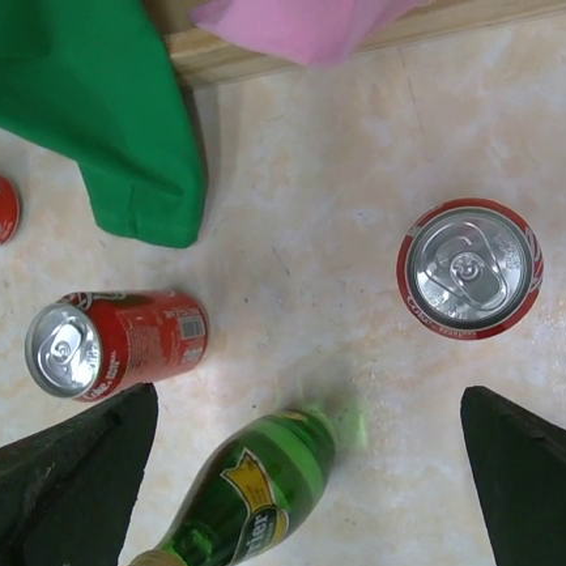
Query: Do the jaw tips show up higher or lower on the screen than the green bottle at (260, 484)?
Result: higher
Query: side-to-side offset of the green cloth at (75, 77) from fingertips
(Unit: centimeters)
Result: 15.1 left
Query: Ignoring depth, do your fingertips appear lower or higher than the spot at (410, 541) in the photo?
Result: higher
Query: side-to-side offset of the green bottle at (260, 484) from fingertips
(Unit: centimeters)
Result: 2.8 left
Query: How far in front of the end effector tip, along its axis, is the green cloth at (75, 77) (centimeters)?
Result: 24.0
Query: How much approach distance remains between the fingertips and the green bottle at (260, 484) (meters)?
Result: 0.023
